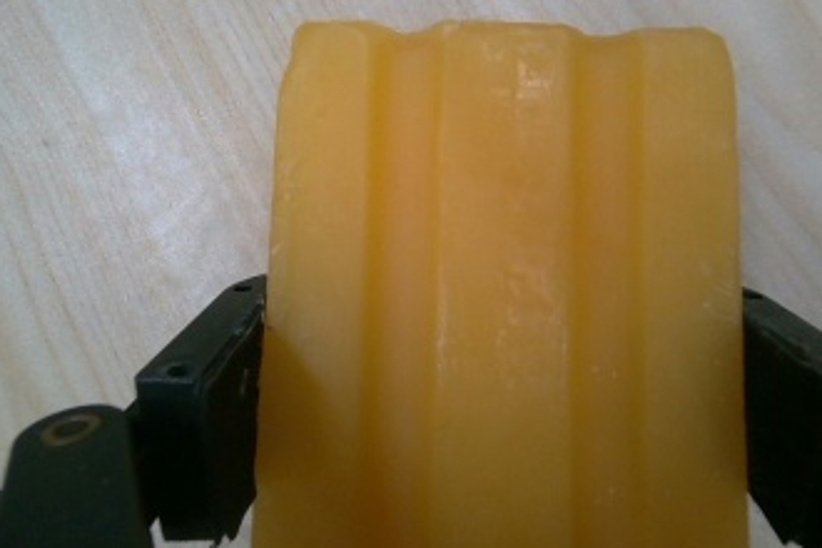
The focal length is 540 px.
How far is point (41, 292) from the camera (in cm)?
11.3
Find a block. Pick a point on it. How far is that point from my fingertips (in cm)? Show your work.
Where the fingertips would meet: pixel (475, 295), depth ≈ 11.2 cm
Block: pixel (504, 302), depth ≈ 7.7 cm
Forward = object depth - fingertip depth = 7.7 - 11.2 = -3.5 cm
Right of the fingertips ≈ 0.1 cm
Down from the fingertips ≈ -0.1 cm
Distance = √(forward² + right² + down²) = √((-3.5)² + 0.1² + (-0.1)²) = 3.5 cm
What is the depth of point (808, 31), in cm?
11.9
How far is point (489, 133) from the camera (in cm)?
7.9
